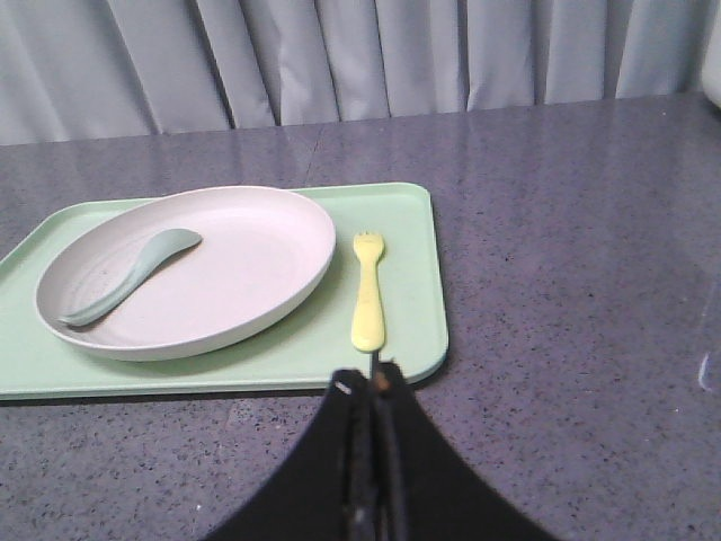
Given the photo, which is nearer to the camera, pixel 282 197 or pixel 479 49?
pixel 282 197

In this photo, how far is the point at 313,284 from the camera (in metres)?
0.391

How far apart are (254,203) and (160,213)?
0.284ft

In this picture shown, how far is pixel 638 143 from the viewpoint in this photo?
60.0 centimetres

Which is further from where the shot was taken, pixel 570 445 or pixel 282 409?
pixel 282 409

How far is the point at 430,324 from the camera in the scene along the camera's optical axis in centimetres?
37.9

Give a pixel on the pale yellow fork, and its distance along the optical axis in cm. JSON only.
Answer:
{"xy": [368, 287], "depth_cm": 41.7}

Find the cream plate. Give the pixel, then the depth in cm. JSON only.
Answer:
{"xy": [187, 271], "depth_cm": 46.1}

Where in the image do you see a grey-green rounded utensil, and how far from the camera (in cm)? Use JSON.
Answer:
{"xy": [131, 277], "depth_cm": 44.9}

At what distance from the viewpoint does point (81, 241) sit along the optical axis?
47.2 cm

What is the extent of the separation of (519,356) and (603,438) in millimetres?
70

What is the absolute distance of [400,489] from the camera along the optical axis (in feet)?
0.233

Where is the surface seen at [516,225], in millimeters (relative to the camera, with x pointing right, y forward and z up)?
(138, 482, 27)

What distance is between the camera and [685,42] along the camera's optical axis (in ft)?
2.265

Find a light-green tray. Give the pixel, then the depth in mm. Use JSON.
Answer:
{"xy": [406, 282], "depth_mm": 423}

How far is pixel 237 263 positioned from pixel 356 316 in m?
0.130

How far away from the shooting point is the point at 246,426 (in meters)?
0.324

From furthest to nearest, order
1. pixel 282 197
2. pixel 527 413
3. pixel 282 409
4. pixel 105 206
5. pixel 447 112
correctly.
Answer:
pixel 447 112 → pixel 105 206 → pixel 282 197 → pixel 282 409 → pixel 527 413

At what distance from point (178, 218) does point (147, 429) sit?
0.787 ft

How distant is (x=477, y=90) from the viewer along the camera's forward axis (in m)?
0.748

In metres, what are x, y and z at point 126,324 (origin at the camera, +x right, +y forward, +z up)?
(-0.169, 0.409, -0.049)
